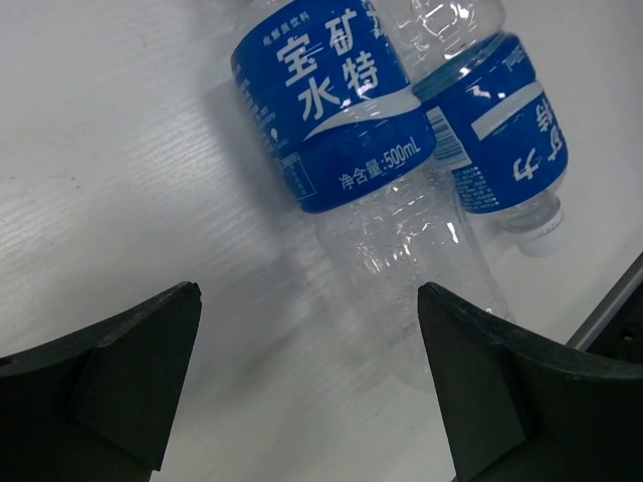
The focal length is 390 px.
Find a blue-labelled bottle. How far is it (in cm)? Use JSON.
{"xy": [319, 75], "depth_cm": 12.6}
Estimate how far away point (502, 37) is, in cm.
16.7
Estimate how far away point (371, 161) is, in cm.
13.4
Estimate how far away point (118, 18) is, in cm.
15.1
